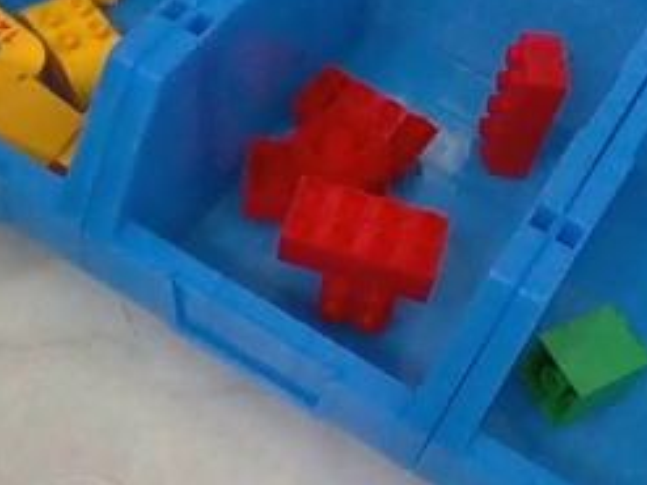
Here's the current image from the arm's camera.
<question>Estimate the small green plastic lego brick at column 582, row 363's real width, not how big it looks in the image. Give it in cm. Roughly is fine. Just the number.</question>
<answer>5</answer>
